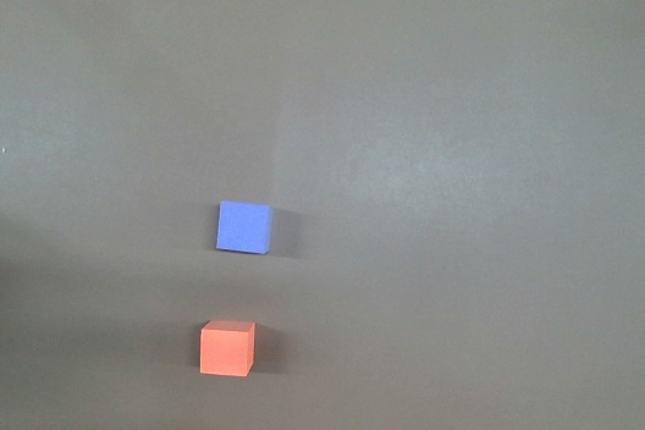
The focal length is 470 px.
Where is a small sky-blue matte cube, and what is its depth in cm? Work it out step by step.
Position in the image: (243, 222)
Edges: (219, 224), (270, 229)
Apparent span = sqrt((270 - 219)^2 + (229 - 224)^2) = 51 px
True span ≈ 6.5 cm
Depth = focal length * true span / apparent span = 470 * 6.5 / 51 = 59.9 cm
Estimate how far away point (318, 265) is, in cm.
66.0
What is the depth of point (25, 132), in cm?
64.4
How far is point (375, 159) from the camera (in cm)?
63.5
